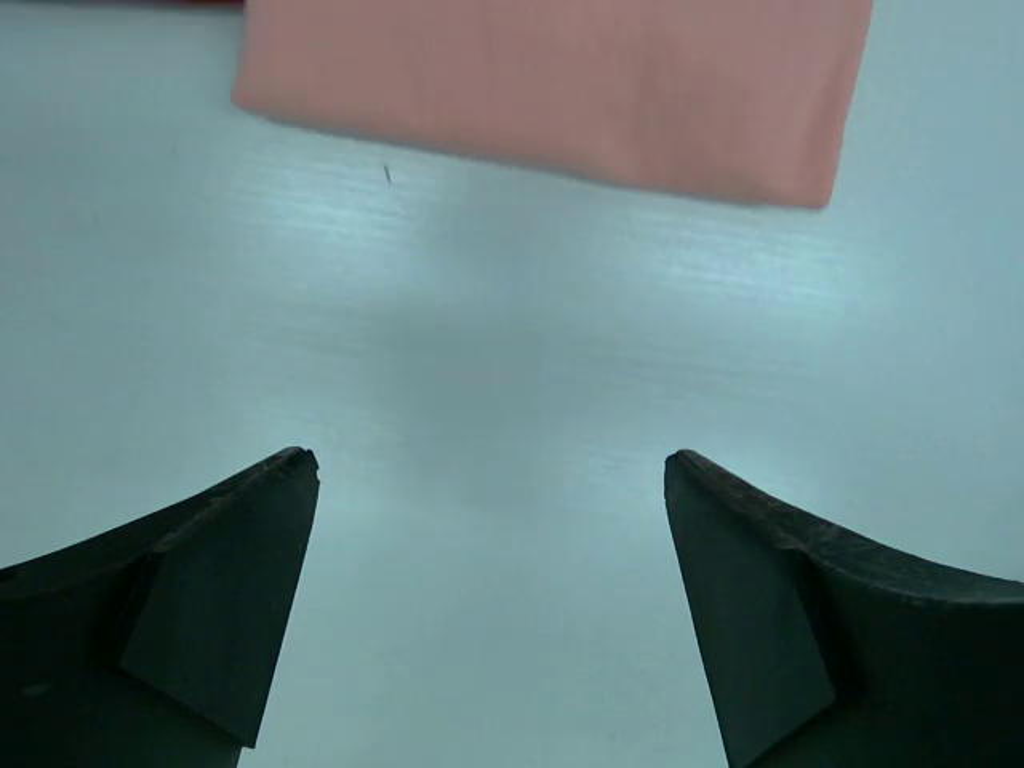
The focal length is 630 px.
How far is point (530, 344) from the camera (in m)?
0.273
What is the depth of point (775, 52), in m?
0.248
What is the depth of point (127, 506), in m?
0.277
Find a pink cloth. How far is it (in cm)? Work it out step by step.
Position in the image: (692, 96)
Opposite edges: (236, 104), (848, 104)
Span in pixels = 848 − 236 = 612 px
True span ≈ 24.6 cm
Depth = focal length × true span / span in pixels = 630 × 24.6 / 612 = 25.3 cm
